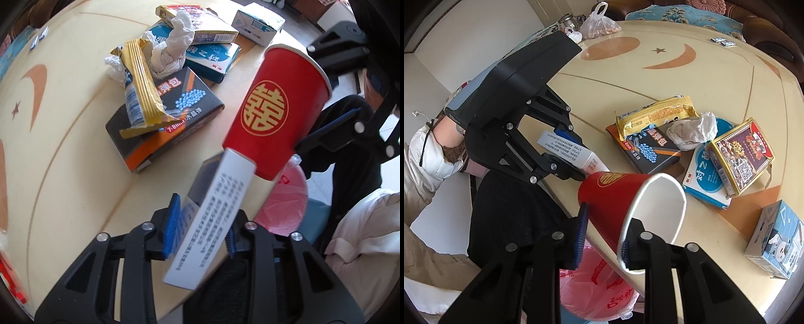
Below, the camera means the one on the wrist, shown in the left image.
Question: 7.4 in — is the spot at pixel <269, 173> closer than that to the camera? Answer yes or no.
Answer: yes

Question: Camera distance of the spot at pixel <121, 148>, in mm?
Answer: 109 mm

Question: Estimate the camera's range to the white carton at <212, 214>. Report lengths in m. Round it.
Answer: 0.07 m

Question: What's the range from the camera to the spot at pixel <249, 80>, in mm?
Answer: 158 mm

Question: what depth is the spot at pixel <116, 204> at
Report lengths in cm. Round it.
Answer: 12 cm

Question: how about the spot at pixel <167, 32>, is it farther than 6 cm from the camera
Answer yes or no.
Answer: yes

